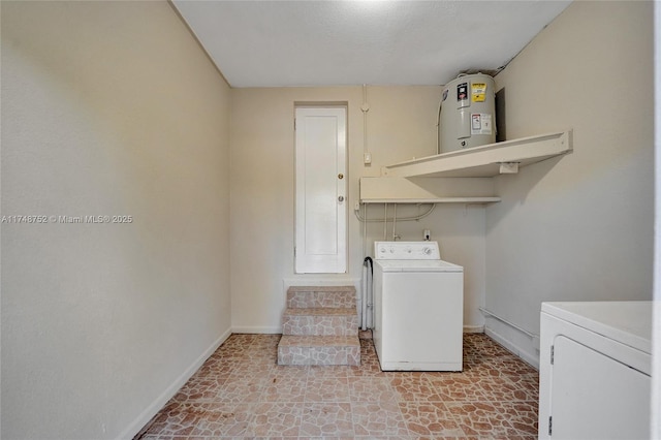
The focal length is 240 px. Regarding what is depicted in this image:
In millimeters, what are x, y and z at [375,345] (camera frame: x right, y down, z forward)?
(428, 1195, 2320)

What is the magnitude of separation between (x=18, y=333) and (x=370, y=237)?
7.92 ft

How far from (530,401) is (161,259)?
260cm

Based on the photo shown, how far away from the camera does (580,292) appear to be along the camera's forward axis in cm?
158

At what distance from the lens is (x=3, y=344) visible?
80cm

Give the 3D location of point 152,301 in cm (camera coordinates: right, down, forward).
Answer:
(-108, 49, 148)

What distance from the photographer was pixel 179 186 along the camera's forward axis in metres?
1.76

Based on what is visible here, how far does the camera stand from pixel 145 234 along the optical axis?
1432 millimetres

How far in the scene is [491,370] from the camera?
1.96 meters

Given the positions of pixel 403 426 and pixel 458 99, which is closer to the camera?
pixel 403 426

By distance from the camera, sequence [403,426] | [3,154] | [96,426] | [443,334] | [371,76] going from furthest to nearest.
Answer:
[371,76], [443,334], [403,426], [96,426], [3,154]

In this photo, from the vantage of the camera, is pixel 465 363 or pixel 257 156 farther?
pixel 257 156

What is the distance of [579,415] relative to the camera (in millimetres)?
847

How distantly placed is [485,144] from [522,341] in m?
1.75

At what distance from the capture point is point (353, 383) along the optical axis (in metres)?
1.82

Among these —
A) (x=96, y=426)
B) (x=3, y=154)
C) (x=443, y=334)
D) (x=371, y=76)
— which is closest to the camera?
(x=3, y=154)

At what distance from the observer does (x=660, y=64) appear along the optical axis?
0.56m

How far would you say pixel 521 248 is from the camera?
212 centimetres

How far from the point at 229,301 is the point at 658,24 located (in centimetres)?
309

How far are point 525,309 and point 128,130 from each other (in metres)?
3.09

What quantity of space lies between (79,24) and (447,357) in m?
2.93

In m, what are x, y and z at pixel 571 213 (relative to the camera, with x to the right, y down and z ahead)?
(1.61, -0.04, 1.63)

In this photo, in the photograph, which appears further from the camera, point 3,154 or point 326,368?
point 326,368
